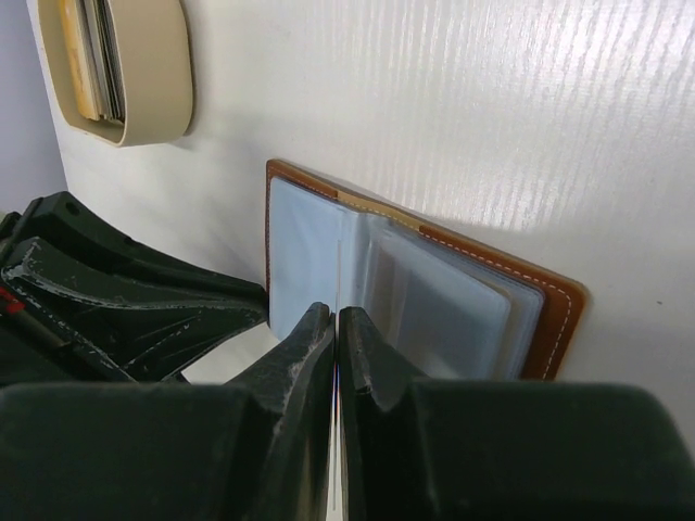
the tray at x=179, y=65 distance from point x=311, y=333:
20.5 cm
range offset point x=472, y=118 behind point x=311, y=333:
2.8 cm
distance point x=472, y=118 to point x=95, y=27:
28.8 cm
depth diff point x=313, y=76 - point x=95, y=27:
-10.9 cm
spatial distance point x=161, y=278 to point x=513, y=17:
19.1 cm
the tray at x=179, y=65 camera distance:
23.8 cm
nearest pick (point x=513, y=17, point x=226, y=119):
point x=513, y=17
